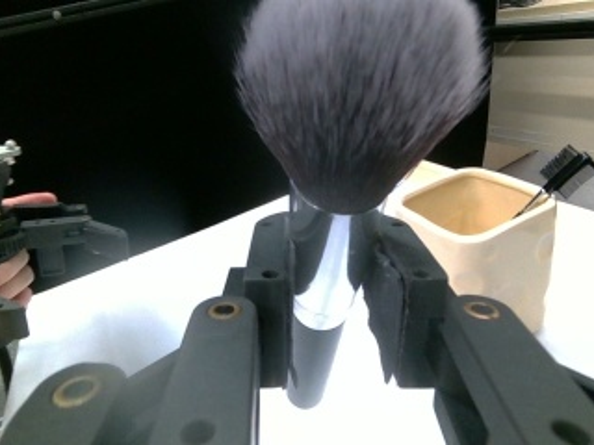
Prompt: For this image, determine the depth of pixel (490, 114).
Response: 162.8 centimetres

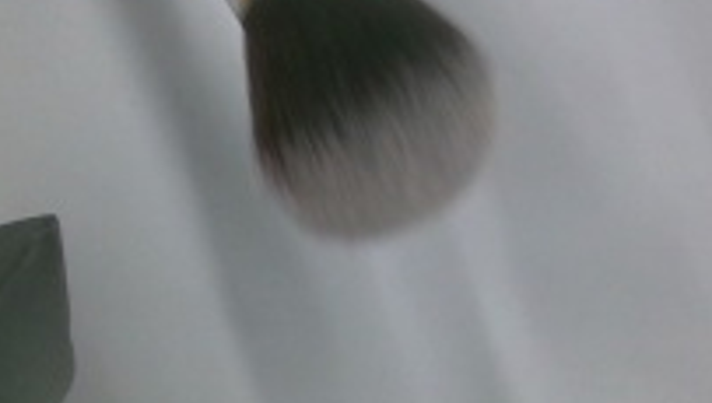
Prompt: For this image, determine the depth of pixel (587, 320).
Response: 18.3 centimetres

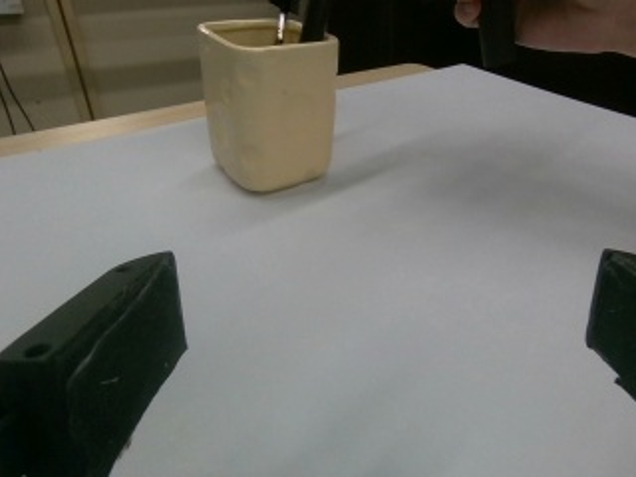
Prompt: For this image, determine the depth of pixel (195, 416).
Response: 19.0 centimetres

